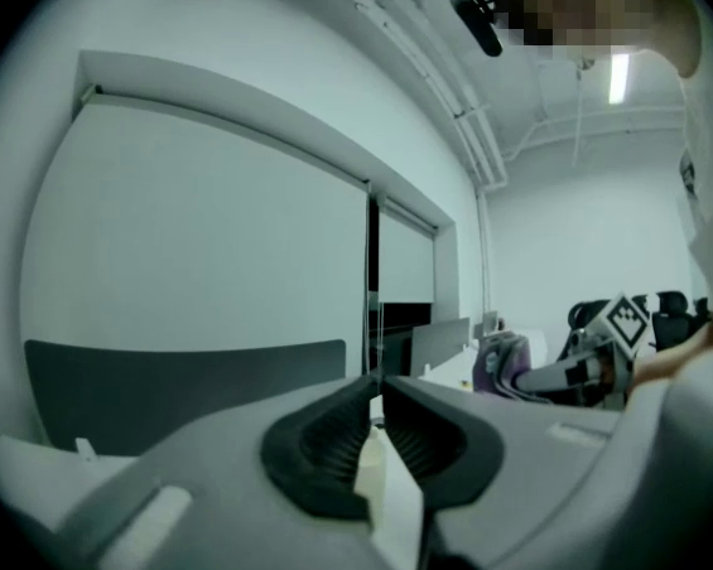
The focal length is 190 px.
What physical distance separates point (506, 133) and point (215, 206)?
3.674 meters

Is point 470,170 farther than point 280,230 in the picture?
Yes

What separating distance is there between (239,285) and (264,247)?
0.155 meters

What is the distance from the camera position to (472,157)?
1.761 metres

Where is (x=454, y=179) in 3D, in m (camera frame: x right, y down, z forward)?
(0.993, -1.087, 1.649)

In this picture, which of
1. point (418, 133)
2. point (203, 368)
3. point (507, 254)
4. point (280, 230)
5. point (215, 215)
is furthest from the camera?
point (507, 254)

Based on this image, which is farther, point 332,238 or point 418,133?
point 418,133

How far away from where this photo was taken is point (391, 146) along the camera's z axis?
0.916 meters

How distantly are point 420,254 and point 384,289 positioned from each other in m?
0.542

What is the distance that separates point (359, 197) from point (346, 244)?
0.933ft

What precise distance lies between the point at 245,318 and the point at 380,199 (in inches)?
38.22

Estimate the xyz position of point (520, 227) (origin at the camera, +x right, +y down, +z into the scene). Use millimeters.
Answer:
(2224, -790, 2009)

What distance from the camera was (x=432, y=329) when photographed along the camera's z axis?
907 millimetres

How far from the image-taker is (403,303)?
1.326 m

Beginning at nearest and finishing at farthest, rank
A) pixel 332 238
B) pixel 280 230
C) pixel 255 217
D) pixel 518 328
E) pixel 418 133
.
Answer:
pixel 255 217
pixel 280 230
pixel 332 238
pixel 418 133
pixel 518 328

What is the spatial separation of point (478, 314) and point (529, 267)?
0.983 m

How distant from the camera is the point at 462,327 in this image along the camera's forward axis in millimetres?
1225

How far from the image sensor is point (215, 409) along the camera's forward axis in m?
0.326

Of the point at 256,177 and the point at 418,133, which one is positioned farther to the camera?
the point at 418,133

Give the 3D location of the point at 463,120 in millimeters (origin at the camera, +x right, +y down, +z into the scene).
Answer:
(989, -1576, 1295)

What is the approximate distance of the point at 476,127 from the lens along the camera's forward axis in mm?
1612

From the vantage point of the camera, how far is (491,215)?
231.2 centimetres

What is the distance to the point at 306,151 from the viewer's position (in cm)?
75.5
